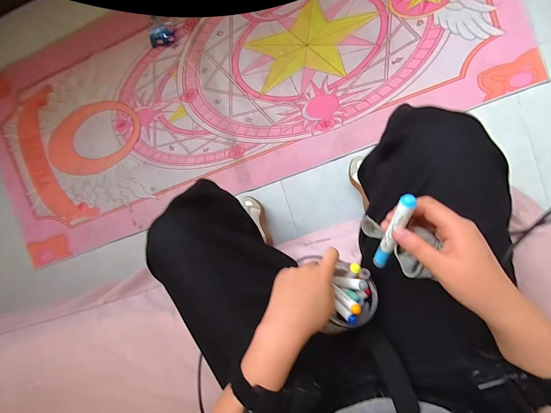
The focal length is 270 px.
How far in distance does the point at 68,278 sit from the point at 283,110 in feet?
3.41

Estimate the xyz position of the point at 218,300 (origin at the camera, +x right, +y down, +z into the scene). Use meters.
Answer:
(-0.085, 0.138, 0.404)

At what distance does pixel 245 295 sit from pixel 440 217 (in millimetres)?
285

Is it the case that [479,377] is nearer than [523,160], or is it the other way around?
[479,377]

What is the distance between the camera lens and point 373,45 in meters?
0.89

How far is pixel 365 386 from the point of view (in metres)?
0.36

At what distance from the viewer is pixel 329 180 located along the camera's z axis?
3.115 ft

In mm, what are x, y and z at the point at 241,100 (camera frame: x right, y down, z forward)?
(-118, -370, 958)

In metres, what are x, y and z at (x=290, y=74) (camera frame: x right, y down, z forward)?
(0.052, -0.449, 0.930)

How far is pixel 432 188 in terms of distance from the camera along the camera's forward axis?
1.231ft

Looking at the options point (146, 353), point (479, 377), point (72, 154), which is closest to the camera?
point (479, 377)

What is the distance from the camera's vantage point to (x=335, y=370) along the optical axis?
0.40 m

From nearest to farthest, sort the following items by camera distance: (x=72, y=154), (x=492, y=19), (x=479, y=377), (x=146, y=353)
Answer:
(x=479, y=377) → (x=146, y=353) → (x=492, y=19) → (x=72, y=154)

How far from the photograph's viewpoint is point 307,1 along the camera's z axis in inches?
35.62

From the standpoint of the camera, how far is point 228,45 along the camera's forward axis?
37.31 inches

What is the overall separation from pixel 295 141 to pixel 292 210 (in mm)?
243

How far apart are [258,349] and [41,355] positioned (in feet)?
2.04

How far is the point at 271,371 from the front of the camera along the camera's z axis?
29.9cm

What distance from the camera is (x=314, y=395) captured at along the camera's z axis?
30.8 centimetres

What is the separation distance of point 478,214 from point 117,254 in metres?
1.21

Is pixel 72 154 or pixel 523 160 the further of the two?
pixel 72 154

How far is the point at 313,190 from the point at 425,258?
711 mm

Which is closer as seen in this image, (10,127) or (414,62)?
(414,62)
